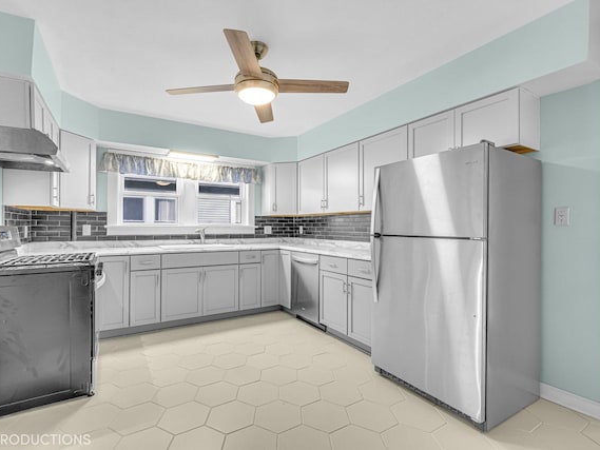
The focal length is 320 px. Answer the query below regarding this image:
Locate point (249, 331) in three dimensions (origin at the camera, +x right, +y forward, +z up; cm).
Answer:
(-56, 345, -116)

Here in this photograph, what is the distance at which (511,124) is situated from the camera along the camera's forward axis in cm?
221

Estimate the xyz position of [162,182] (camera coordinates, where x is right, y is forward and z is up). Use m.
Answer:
(-1.83, 4.17, 0.56)

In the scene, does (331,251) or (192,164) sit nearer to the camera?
(331,251)

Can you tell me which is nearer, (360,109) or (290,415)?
(290,415)

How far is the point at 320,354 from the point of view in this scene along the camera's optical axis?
2.89 metres

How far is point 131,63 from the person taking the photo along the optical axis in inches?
97.8

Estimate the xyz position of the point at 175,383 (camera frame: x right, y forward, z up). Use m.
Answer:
(-0.93, 2.32, -1.17)

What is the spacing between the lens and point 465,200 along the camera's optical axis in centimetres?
194

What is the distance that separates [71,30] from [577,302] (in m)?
3.80

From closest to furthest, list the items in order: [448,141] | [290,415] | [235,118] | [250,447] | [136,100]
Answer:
[250,447] < [290,415] < [448,141] < [136,100] < [235,118]

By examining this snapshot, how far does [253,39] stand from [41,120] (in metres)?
1.59

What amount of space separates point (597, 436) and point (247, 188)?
4.22 meters

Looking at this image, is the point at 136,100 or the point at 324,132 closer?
the point at 136,100

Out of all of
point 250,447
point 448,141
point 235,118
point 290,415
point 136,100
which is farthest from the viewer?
point 235,118

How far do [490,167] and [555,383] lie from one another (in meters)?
1.59

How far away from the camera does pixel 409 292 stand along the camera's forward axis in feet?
7.40

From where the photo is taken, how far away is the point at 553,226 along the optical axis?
7.48ft

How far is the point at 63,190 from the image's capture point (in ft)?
10.0

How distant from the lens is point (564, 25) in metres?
1.93

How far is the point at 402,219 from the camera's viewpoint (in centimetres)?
231

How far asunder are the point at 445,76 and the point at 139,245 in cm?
369

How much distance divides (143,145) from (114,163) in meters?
0.45
